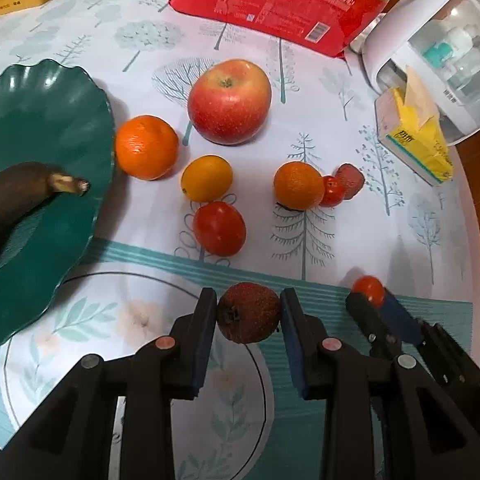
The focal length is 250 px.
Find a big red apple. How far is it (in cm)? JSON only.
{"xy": [228, 102], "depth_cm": 15.8}
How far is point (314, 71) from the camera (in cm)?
29.2
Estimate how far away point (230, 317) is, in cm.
11.4
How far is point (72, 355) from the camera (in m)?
0.120
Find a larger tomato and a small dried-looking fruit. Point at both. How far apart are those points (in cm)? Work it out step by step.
Larger tomato: at (219, 228), depth ≈ 15.3 cm
Small dried-looking fruit: at (249, 312), depth ≈ 11.3 cm
Difference in the image plane ≈ 4.3 cm
Depth difference = 15.3 − 11.3 = 4.0 cm
Distance = √(difference in the image plane² + depth difference²) = √(4.3² + 4.0²) = 5.9 cm
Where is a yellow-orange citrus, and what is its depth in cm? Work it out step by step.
Position in the image: (206, 177)
Edges: (180, 179), (233, 179)
Apparent size = 233 − 180 = 53 px
Physical size ≈ 3.5 cm
Depth = focal length × physical size ÷ apparent size = 250 × 3.5 ÷ 53 = 16.5 cm
